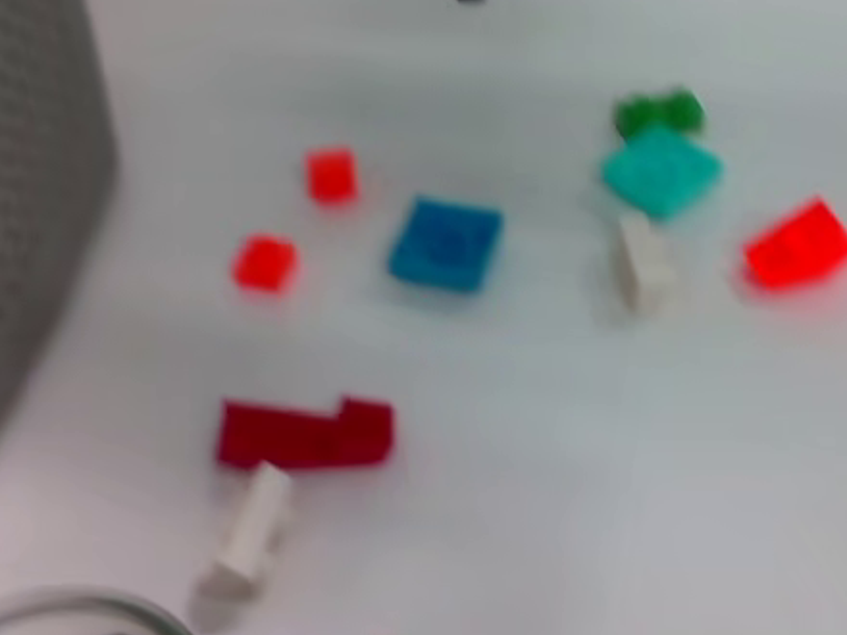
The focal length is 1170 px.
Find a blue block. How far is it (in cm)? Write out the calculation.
Position in the image: (445, 243)
Edge pixels: (399, 236), (491, 254)
Span in pixels = √((491 - 399)² + (254 - 236)²) = 94 px
Actual span ≈ 3.2 cm
Distance = focal length · actual span / span in pixels = 1170 · 3.2 / 94 = 39.8 cm
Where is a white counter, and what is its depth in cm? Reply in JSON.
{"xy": [844, 499], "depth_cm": 32.9}
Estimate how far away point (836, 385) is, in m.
0.36
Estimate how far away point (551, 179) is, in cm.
43.1
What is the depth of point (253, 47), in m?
0.49
